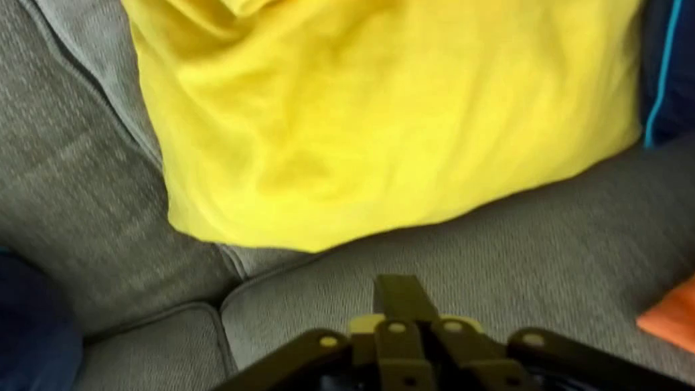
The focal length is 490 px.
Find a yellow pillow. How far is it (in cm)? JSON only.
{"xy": [389, 127], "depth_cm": 27.3}
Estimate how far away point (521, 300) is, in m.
0.37
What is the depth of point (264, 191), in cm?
29.9
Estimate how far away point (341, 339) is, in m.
0.12
